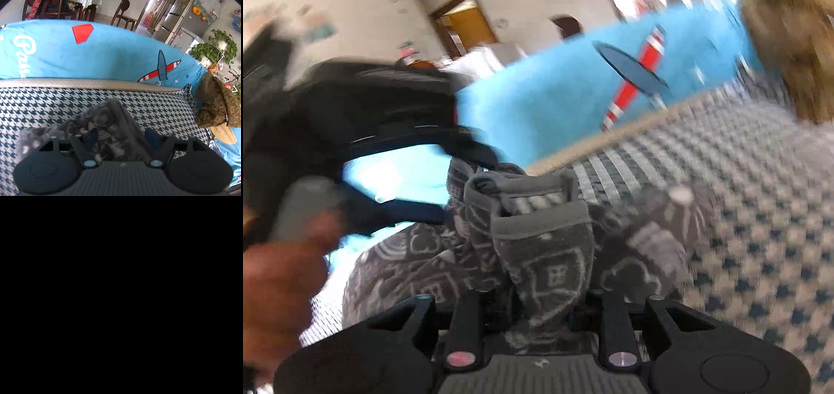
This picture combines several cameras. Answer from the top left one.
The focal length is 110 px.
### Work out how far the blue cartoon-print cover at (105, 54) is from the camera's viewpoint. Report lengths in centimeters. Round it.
Around 30 centimeters.

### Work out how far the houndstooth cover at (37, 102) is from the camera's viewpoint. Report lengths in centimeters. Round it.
Around 23 centimeters.

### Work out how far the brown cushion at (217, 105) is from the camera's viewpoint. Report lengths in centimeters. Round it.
Around 32 centimeters.

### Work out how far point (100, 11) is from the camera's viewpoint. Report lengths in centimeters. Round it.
Around 250 centimeters.

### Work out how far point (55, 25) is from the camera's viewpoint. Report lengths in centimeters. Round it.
Around 20 centimeters.

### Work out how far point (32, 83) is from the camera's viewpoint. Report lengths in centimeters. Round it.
Around 25 centimeters.

